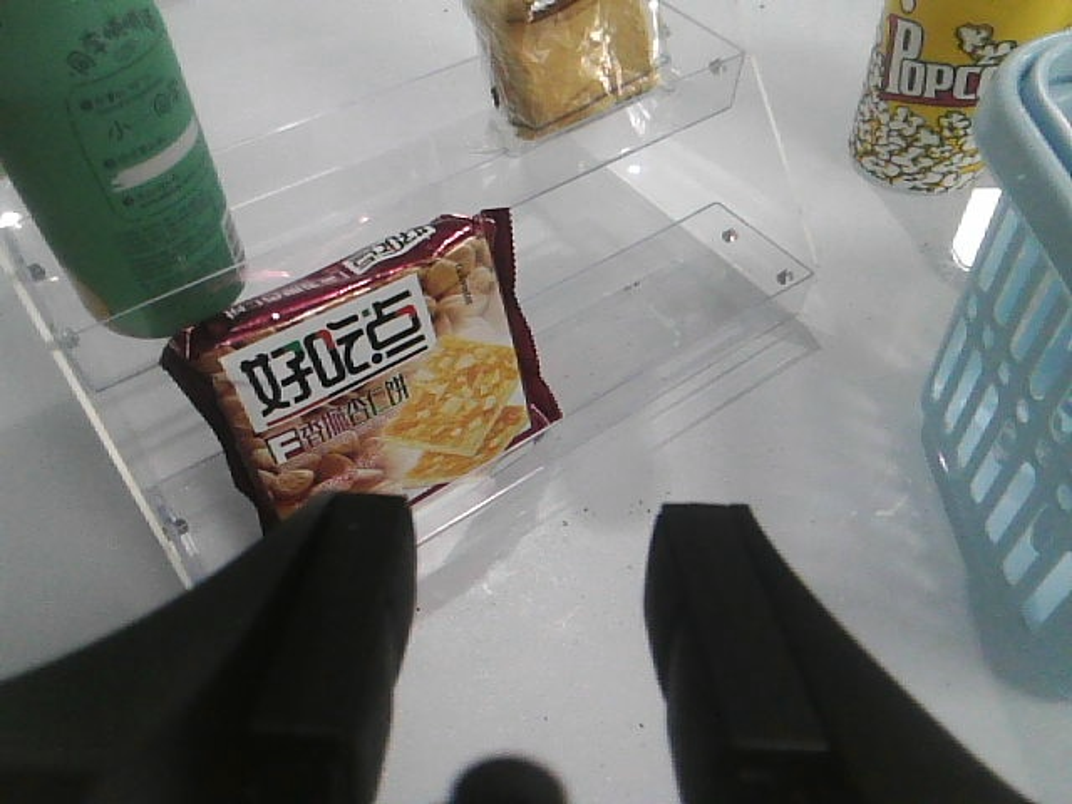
With a gradient filter shading the lower part of the frame, which of the yellow popcorn cup or the red snack packet seen at x=381, y=376 receives heavier shading?
A. the yellow popcorn cup
B. the red snack packet
Answer: B. the red snack packet
With image x growing to the right, if the target is the yellow popcorn cup and the gripper is at the green bottle seen at x=106, y=158, is the error (target x minus gripper x) negative or positive?
A. positive
B. negative
Answer: A. positive
Suppose the yellow popcorn cup leans over sideways onto the red snack packet seen at x=381, y=376. Which side of the yellow popcorn cup should be propped, right or left, camera's view?
A. left
B. right
Answer: A. left
To put the green bottle seen at x=106, y=158 dead centre, is aiming the camera a bit more to the left the correct fix?
A. yes
B. no
Answer: A. yes
A robot ignoring depth compares the image sizes of the yellow popcorn cup and the green bottle seen at x=106, y=158. Would it underestimate or overestimate the true size of the green bottle seen at x=106, y=158 relative to the yellow popcorn cup?
A. overestimate
B. underestimate
Answer: A. overestimate
